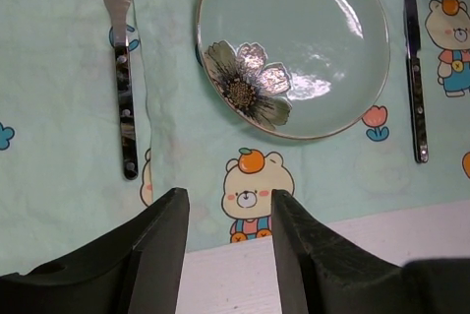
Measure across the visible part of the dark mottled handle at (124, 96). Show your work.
True size ≈ 11.7 cm
Edge pixels: (121, 45), (131, 179)
Apparent size = √((131 − 121)² + (179 − 45)²) = 134 px
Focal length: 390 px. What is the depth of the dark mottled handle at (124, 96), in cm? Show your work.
Depth = focal length × true size / apparent size = 390 × 11.7 / 134 = 34.1 cm
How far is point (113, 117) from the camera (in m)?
0.333
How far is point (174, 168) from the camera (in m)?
0.345
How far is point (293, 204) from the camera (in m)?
0.121
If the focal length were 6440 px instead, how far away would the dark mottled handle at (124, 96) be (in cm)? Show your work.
Depth = focal length × true size / apparent size = 6440 × 11.7 / 134 = 562.3 cm
